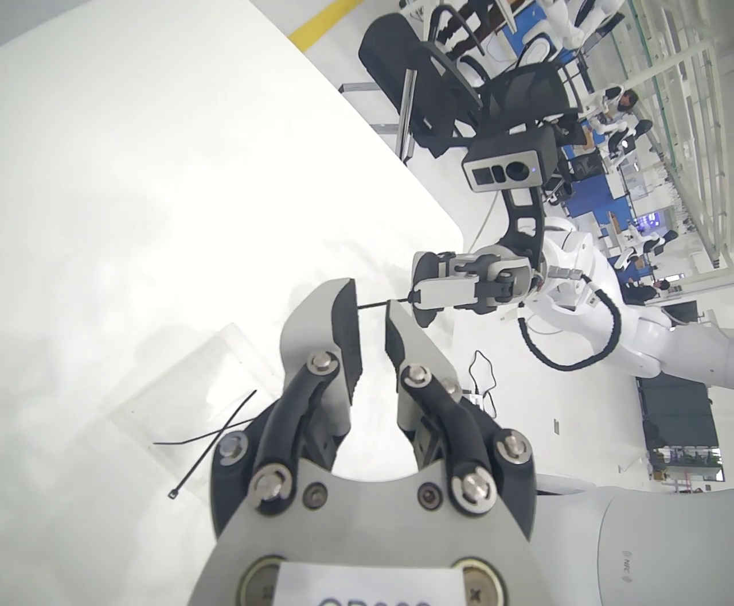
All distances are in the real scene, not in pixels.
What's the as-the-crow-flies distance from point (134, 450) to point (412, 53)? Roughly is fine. About 39 inches
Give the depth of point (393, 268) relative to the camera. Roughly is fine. About 16 inches
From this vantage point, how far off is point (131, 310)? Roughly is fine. About 8 inches
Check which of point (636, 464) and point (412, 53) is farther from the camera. Point (636, 464)
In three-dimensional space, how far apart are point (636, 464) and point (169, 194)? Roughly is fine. About 241 inches
